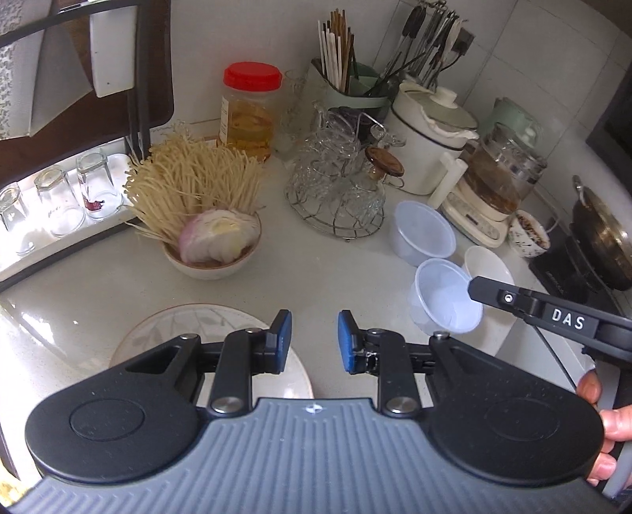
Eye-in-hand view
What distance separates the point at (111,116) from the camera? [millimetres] 285 mm
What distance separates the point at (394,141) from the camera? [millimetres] 437 mm
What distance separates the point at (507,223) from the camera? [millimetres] 580 mm
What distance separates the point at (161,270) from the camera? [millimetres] 330 mm
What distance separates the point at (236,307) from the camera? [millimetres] 330 mm
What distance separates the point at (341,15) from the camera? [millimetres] 372 mm
